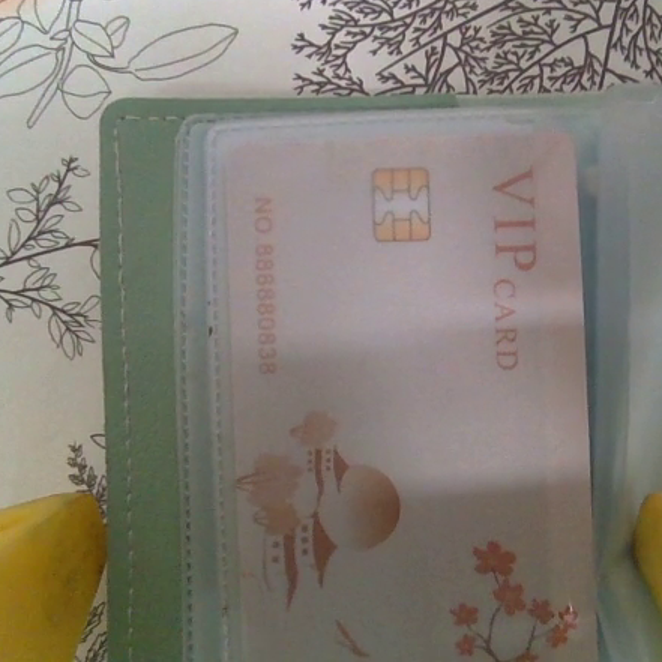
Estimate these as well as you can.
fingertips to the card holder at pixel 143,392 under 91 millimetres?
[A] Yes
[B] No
A
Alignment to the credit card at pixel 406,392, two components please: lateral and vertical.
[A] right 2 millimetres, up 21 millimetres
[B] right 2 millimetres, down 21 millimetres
A
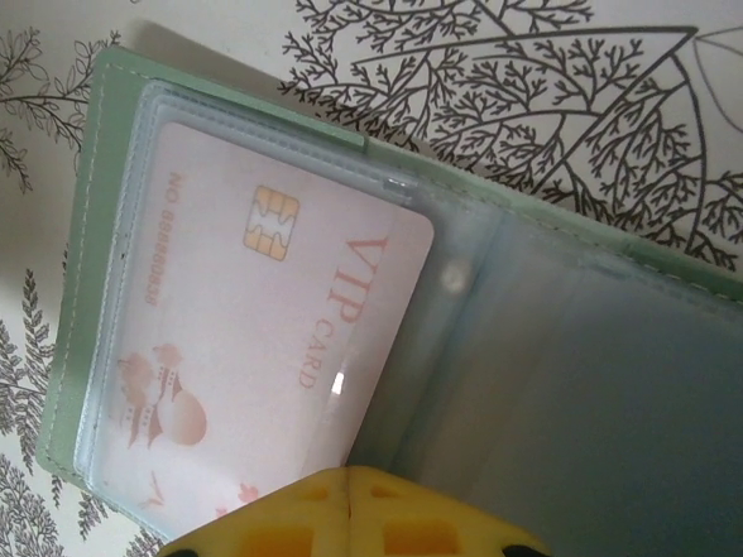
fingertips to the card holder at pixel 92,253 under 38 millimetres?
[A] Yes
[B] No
B
